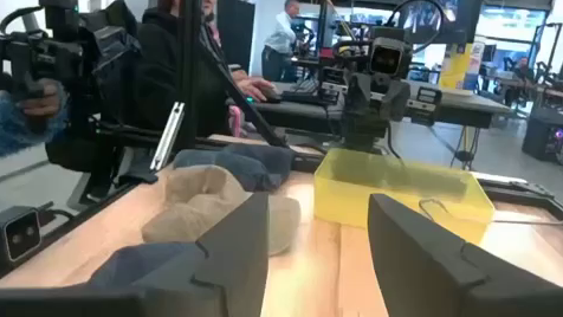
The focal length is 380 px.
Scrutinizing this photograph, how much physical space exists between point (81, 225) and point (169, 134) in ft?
0.948

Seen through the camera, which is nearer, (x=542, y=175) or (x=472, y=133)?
(x=472, y=133)

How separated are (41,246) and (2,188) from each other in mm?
2396

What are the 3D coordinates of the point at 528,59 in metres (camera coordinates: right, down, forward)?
(3.049, -1.219, 4.618)

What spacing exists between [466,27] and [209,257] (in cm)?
109.0

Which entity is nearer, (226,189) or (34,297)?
(34,297)

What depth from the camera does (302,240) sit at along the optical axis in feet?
1.695

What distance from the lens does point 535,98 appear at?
4.583 metres

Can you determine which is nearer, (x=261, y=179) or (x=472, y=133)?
(x=261, y=179)

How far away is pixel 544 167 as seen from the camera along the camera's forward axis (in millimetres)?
4167

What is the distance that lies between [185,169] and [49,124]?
235mm

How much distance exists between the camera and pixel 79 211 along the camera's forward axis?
53.3 centimetres

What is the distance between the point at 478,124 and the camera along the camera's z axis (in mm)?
1028

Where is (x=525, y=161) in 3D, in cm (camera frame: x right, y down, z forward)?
(277.9, 3.4, 429.8)

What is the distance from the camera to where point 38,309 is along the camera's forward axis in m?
0.036

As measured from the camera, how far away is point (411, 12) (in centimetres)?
129.5

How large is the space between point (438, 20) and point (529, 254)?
794mm

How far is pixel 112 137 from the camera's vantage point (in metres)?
0.848

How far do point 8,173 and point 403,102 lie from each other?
287.7 centimetres

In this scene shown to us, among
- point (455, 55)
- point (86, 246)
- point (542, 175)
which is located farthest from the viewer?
point (542, 175)

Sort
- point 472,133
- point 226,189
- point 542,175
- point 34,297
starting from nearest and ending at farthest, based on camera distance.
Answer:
point 34,297 < point 226,189 < point 472,133 < point 542,175

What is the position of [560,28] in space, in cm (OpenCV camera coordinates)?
(332.0, -154.1, 442.0)

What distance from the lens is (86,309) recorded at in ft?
0.117
